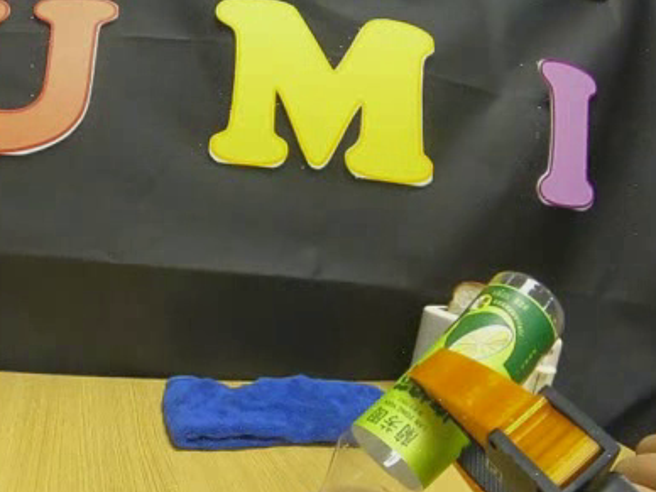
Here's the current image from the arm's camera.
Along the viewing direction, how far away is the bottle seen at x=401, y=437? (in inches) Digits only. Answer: 9.5
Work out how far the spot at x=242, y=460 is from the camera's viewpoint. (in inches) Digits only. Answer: 20.0
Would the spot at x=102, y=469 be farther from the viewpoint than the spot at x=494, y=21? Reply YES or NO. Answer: NO
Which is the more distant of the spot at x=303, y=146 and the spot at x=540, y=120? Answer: spot at x=540, y=120
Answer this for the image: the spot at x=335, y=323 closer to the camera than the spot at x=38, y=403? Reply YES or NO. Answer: NO
